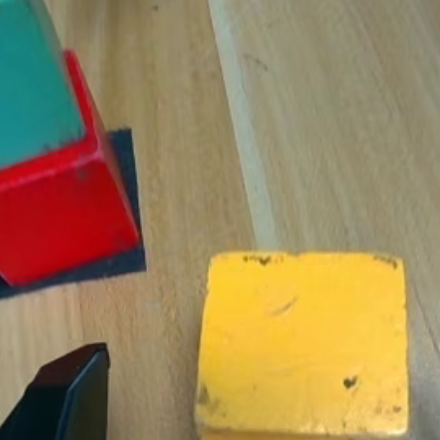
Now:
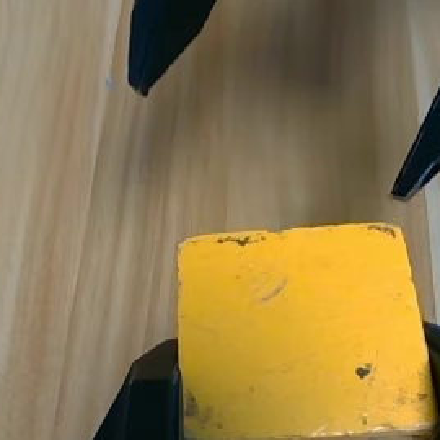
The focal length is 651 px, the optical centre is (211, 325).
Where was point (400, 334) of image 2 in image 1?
moved
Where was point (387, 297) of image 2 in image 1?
moved
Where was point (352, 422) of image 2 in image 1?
moved
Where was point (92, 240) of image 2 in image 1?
out of view
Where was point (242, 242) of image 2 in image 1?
moved
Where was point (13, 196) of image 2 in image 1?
out of view
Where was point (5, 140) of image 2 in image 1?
out of view
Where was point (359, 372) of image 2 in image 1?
moved
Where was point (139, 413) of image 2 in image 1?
on the gripper
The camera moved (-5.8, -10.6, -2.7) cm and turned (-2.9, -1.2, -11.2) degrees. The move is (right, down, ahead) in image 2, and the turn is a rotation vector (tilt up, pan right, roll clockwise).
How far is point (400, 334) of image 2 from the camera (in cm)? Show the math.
Match in image 1: it moved, so can't triangulate
Estimated depth ≈ 10.8 cm
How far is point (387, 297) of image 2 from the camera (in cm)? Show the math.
Match in image 1: it moved, so can't triangulate
Estimated depth ≈ 11.1 cm
